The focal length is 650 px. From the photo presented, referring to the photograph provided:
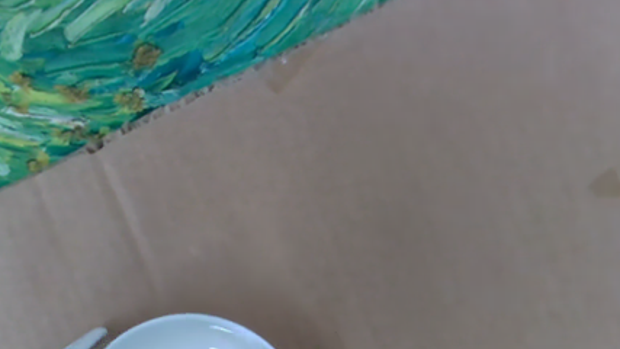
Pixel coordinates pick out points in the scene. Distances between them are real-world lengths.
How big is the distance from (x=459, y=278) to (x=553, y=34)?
0.108 metres

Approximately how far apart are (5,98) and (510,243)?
0.769 ft

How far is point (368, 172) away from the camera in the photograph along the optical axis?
0.286 m

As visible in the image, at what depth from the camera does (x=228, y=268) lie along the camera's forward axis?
290 mm

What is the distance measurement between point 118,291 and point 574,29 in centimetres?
22.5

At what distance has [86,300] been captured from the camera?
294 millimetres

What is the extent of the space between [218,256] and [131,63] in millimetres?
95

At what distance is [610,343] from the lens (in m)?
0.282

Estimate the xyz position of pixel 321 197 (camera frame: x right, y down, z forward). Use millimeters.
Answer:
(5, 10, 288)

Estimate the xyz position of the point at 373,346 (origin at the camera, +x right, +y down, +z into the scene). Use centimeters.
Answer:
(2.8, 7.6, 28.7)

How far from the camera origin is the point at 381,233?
0.940ft

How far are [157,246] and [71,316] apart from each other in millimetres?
53

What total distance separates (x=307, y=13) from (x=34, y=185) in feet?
0.477

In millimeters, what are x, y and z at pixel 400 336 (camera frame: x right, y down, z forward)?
(39, 71, 287)

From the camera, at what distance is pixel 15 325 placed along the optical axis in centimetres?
29.6

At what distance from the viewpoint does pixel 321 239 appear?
288mm

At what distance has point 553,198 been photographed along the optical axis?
282mm

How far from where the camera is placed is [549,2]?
0.281 metres
